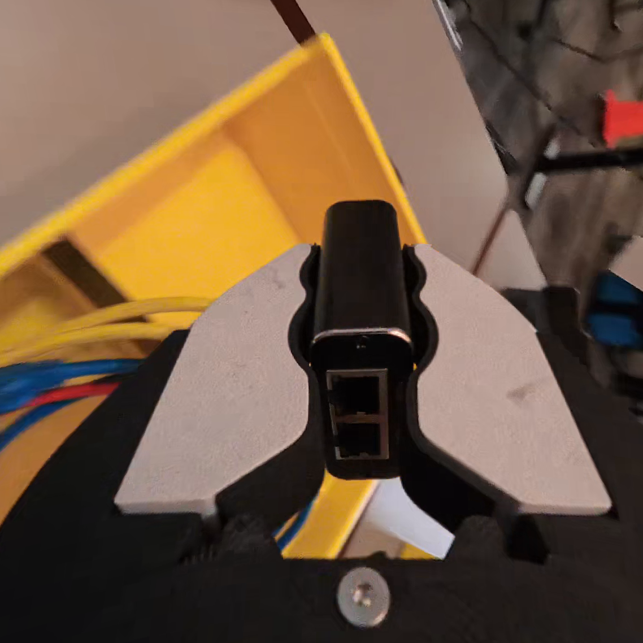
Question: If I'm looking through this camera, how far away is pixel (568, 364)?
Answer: 0.08 metres.

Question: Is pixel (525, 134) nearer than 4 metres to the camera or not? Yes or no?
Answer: Yes.

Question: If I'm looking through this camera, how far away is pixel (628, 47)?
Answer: 2.94 metres.

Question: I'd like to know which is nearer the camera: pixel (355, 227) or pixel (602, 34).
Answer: Pixel (355, 227).

